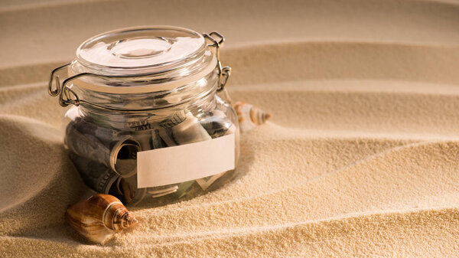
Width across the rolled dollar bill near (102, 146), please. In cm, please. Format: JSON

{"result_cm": 2.1}

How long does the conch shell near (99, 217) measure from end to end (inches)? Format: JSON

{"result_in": 1.6}

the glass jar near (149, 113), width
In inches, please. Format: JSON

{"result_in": 4.8}

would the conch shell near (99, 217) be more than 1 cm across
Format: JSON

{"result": true}

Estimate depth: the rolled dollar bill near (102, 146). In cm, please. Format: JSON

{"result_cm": 45.5}

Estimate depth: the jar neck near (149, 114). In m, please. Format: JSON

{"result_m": 0.456}

